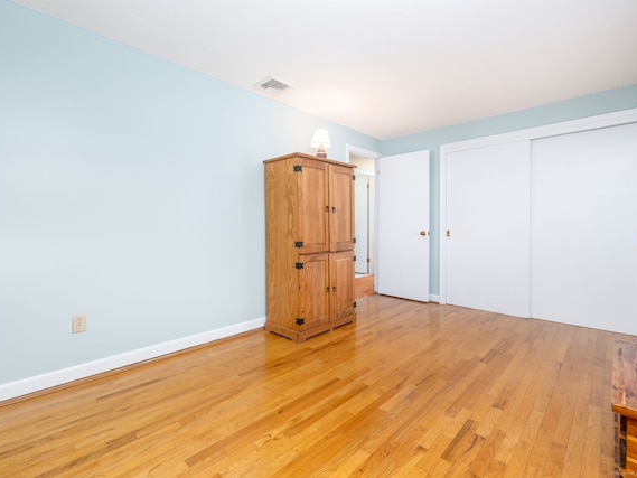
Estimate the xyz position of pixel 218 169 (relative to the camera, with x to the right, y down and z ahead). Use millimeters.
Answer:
(-906, -627, 2812)

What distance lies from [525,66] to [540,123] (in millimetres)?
1134

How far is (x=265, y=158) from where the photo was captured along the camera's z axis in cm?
320

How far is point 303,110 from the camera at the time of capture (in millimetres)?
3525

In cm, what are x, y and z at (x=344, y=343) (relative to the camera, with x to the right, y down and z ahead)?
(23, 94, 283)

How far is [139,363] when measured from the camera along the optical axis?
2.34 m

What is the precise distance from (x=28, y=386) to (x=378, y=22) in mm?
3210

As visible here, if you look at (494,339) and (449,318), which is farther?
(449,318)

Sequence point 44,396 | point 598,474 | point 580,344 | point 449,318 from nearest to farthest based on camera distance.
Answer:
point 598,474
point 44,396
point 580,344
point 449,318

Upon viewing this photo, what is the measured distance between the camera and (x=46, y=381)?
6.43 feet

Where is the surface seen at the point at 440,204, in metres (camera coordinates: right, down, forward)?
(1.62, -0.46, 4.22)

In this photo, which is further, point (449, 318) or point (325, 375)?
point (449, 318)

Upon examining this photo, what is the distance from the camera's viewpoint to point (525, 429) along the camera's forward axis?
5.43 ft

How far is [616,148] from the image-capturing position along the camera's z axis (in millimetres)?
3122

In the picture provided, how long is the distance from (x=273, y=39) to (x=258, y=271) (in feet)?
6.58

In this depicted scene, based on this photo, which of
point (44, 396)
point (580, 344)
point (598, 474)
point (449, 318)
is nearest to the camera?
point (598, 474)

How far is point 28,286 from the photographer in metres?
1.91

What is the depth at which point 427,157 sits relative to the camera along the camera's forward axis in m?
4.20

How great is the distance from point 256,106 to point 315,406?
8.84ft

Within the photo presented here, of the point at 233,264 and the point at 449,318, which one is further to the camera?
the point at 449,318

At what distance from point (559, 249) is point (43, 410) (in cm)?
458

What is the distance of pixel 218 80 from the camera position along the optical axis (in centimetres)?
280

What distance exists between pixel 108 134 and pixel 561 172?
427 cm
